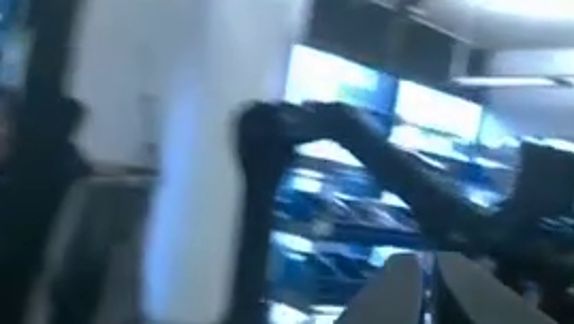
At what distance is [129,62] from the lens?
4453 millimetres

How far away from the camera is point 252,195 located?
2.532 ft

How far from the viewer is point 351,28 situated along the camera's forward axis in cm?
510.7

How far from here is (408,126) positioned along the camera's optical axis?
17.177 feet

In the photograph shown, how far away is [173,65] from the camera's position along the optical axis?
4553 mm

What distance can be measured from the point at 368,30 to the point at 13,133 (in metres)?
4.698

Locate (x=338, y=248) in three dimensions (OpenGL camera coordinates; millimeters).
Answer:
(380, -617, -4941)

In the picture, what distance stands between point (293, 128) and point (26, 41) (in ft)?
0.916

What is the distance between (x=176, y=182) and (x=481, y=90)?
2.502 metres

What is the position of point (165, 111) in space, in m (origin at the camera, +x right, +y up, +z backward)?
(-0.756, 0.319, -4.542)

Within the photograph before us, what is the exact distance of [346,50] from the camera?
16.742 feet

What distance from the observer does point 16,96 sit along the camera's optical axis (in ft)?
2.073

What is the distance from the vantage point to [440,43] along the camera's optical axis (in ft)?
17.494

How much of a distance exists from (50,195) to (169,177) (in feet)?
12.955

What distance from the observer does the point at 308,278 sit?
4899mm

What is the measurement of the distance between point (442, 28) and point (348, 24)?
79.8 centimetres

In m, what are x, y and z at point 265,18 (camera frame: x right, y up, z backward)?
(-0.128, 0.972, -4.732)
